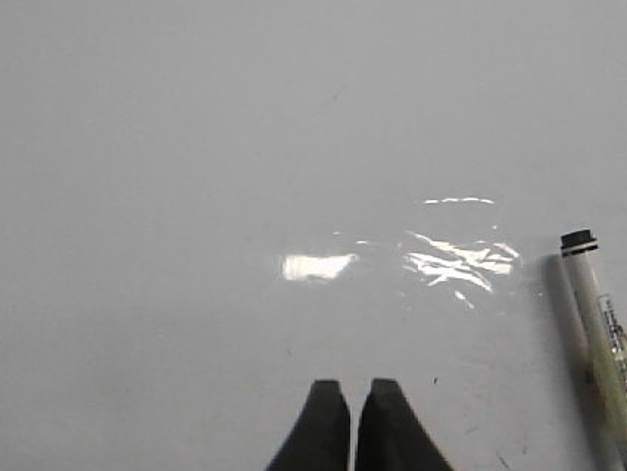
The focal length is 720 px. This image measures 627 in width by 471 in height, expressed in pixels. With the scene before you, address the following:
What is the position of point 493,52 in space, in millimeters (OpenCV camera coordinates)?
(82, -83, 325)

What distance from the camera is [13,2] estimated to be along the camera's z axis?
31.4 cm

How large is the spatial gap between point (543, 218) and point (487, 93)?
6.2 cm

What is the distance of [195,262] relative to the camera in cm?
31.1

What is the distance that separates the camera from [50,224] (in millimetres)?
309

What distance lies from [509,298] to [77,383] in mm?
187

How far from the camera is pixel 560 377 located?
0.32m

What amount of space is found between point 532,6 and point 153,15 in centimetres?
16.9

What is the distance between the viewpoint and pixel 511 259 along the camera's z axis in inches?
12.58

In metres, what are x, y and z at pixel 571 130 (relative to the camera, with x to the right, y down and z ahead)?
(0.118, -0.048, 0.324)

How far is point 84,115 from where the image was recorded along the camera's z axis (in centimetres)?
31.2

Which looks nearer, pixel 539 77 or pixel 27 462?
pixel 27 462

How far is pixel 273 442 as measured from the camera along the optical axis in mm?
310

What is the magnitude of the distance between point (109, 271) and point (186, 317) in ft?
0.12

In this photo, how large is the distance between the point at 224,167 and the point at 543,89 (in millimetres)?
148

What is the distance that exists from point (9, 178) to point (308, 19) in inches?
5.62

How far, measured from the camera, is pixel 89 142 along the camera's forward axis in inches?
12.26

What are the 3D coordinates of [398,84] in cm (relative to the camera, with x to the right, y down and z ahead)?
(3.8, -6.7, 32.1)

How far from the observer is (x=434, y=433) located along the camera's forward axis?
1.029ft
